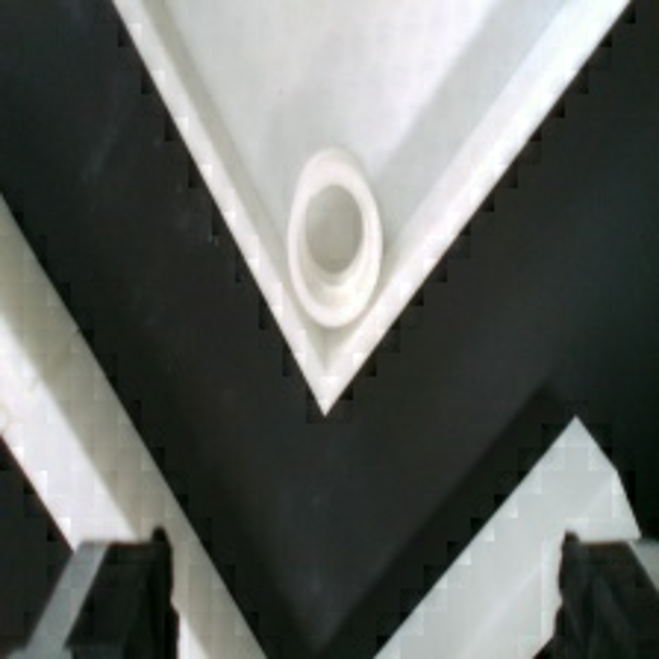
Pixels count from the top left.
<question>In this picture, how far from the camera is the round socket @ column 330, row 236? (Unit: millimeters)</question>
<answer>184</answer>
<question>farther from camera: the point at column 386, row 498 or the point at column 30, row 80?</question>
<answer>point at column 386, row 498</answer>
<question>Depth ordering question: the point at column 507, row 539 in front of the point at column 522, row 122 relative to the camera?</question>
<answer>no</answer>
